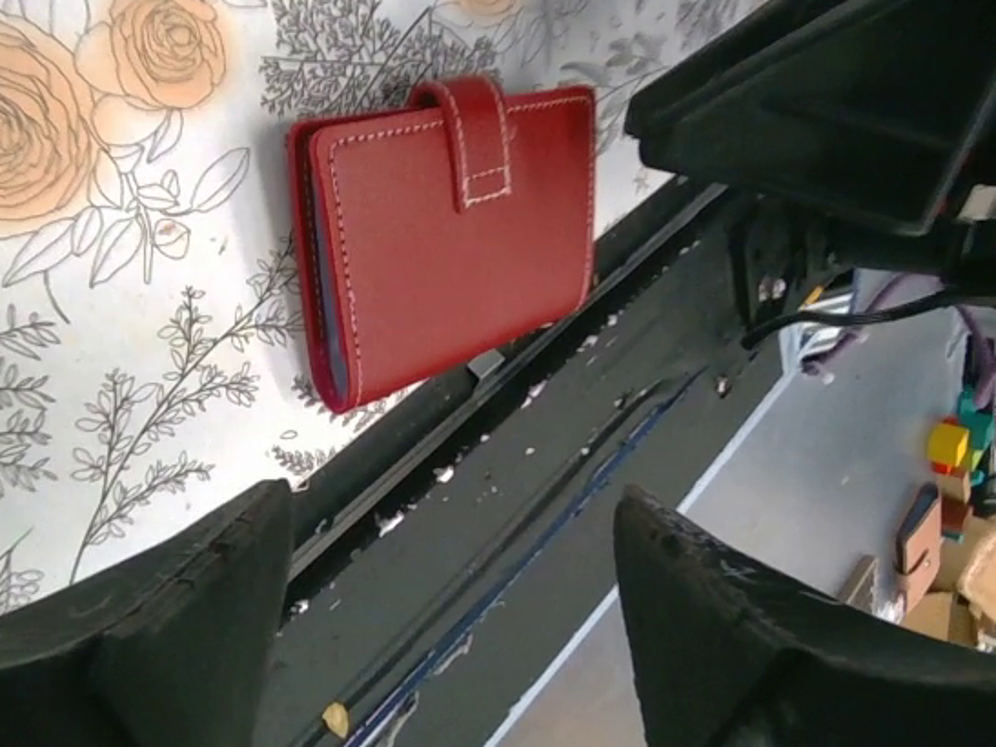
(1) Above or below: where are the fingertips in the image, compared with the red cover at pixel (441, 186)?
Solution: In the image, the fingertips are below the red cover at pixel (441, 186).
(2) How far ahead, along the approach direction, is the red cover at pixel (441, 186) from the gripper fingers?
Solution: Depth-wise, along the approach, the red cover at pixel (441, 186) lies in front of the fingers by 9.7cm.
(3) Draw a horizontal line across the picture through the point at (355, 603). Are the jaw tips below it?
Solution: No.
